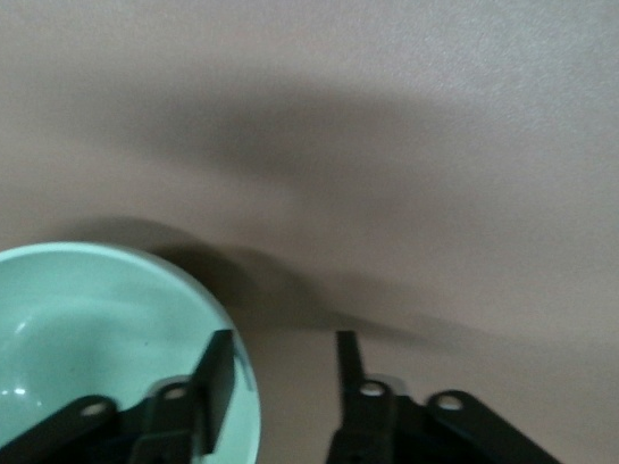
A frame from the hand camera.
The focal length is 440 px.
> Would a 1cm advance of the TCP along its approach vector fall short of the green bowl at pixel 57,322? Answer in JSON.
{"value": true}
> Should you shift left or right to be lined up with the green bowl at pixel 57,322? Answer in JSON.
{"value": "left"}
